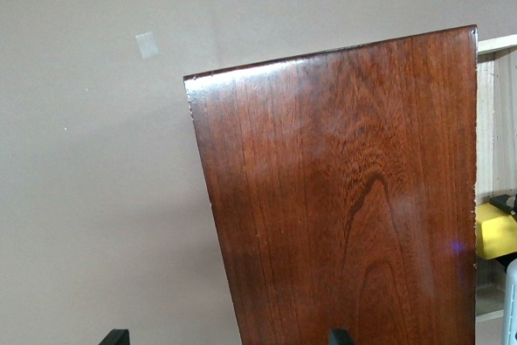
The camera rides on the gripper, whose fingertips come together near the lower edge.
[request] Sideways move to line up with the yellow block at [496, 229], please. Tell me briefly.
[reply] 29.5 cm to the right, roughly.
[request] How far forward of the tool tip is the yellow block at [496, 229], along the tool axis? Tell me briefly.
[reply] 22.9 cm or so.
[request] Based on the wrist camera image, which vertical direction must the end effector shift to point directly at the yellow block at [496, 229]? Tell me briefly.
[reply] Up, in the camera frame.
